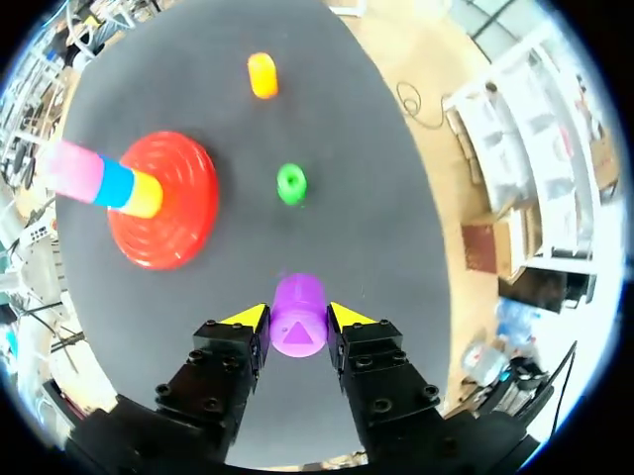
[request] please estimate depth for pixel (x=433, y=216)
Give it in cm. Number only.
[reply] 24.4
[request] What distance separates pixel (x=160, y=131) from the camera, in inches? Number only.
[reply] 8.6
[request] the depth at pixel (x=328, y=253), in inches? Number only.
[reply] 9.4
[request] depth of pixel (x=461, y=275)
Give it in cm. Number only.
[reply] 110.4
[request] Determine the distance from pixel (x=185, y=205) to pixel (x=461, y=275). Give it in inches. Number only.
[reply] 59.8
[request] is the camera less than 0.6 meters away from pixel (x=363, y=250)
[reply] yes
